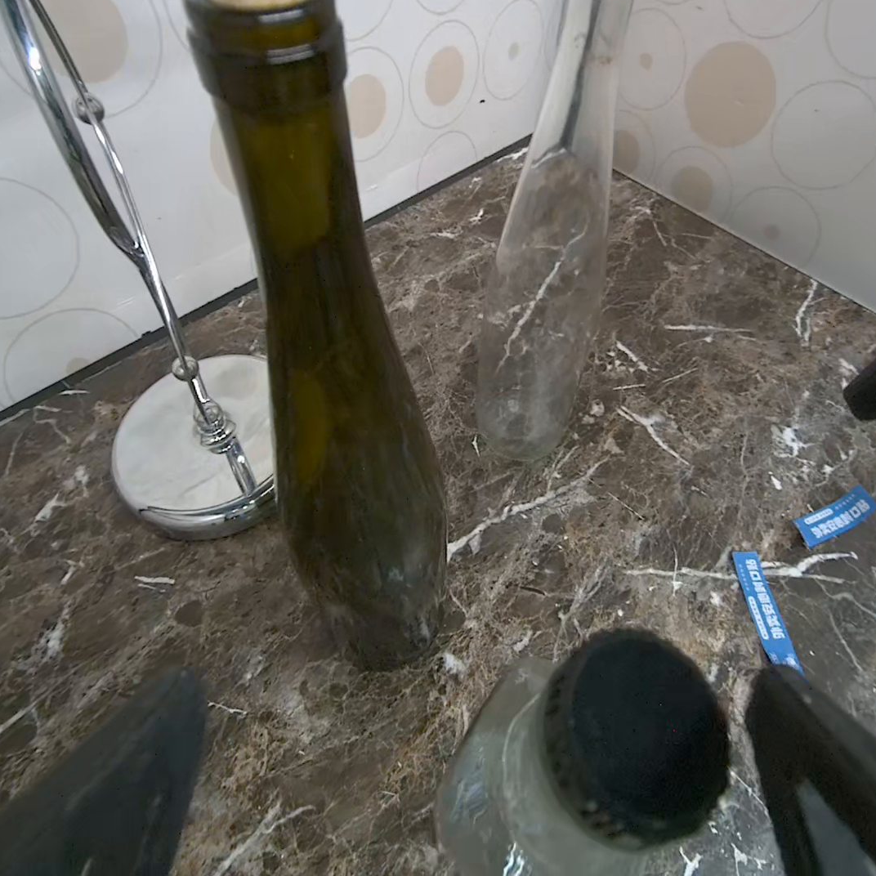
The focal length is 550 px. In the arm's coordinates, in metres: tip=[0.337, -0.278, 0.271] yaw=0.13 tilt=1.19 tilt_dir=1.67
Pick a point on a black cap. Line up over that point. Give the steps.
Black cap: at (635, 732)
Spot straight below the gripper: (450, 830)
Error right in the picture ≈ 0.024 m
Error up in the picture ≈ -0.007 m, ignoring height (the point only appears above the landing spot because of the viewpoint)
Picture right, in the arm's axes = (cos(yaw), sin(yaw)) = (cos(0.13), sin(0.13)) = (0.992, 0.130)
Picture up, in the arm's axes = (-sin(yaw), cos(yaw)) = (-0.130, 0.992)
Move = error right × picture right + error up × picture up = 0.024 × (0.992, 0.130) + (-0.007) × (-0.130, 0.992) = (0.025, -0.004) m
New position = tip + move = (0.337, -0.278) + (0.025, -0.004) = (0.362, -0.282) m
Length of the move = √(0.025² + (-0.004)²) = 0.025 m
Lined up to begin with (within 0.02 m)? 0.025 ≥ 0.02, so no
